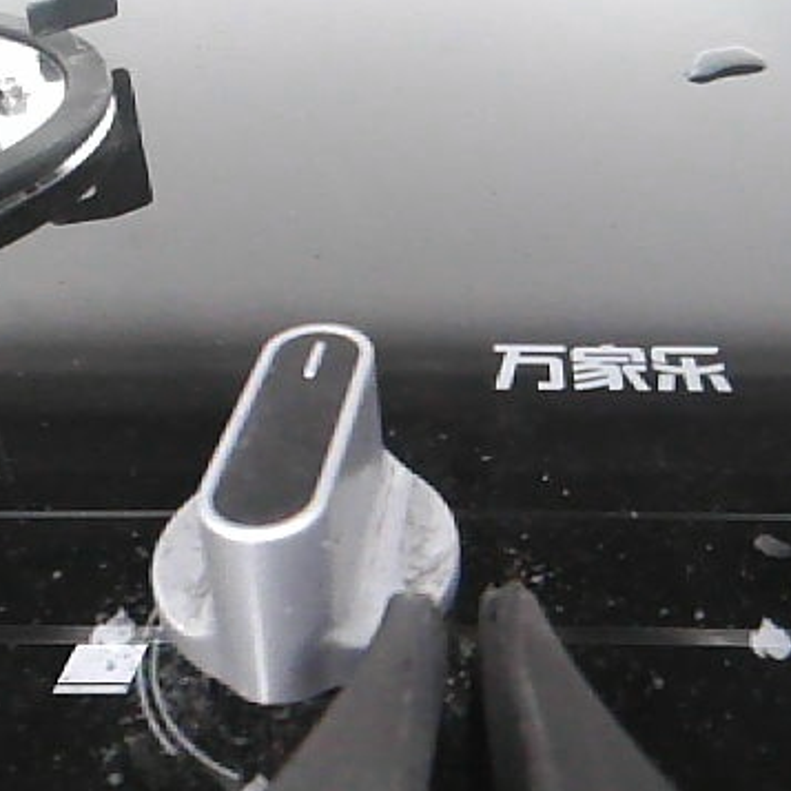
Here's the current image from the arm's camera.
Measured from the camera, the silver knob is 0.126 m away.
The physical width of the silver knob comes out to 0.037 m.
